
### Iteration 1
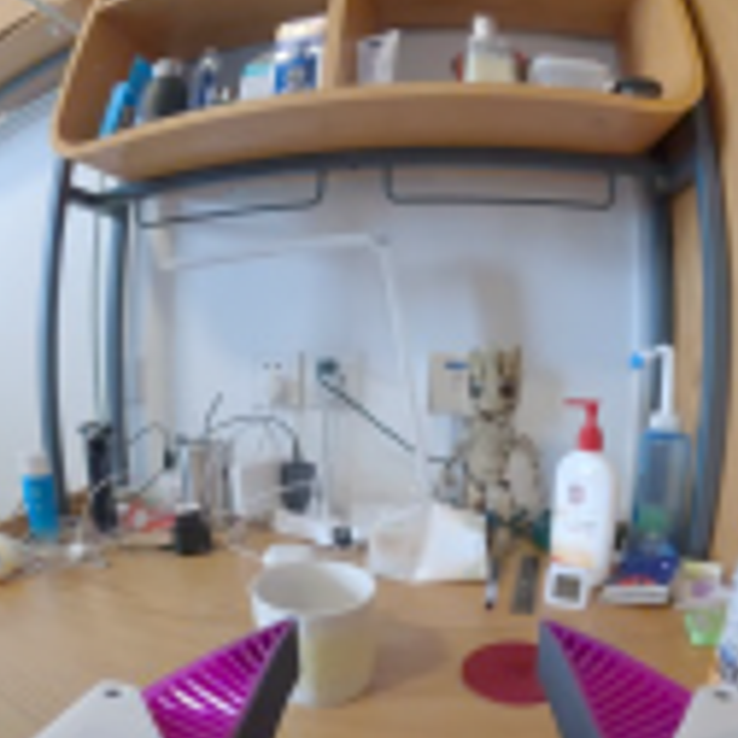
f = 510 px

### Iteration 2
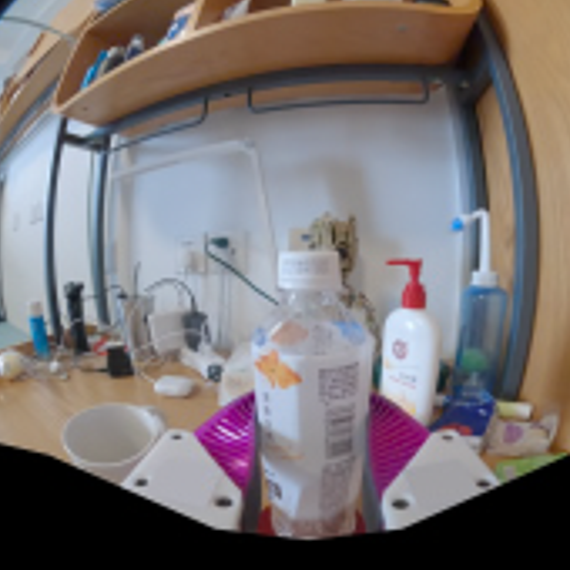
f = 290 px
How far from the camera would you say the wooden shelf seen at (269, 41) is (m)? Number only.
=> 0.303
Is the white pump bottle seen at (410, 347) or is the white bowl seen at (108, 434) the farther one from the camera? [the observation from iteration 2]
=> white pump bottle
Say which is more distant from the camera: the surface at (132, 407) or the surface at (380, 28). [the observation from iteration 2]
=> surface at (380, 28)
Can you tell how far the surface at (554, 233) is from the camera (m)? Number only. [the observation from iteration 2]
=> 0.213
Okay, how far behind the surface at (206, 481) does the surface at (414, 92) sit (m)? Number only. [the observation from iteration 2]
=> 0.348
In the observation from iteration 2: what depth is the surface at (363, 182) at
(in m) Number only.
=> 0.494
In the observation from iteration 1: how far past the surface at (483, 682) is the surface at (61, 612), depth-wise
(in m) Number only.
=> 0.077
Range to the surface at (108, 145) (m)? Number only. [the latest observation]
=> 0.607
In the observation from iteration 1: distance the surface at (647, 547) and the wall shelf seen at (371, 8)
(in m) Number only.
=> 0.799
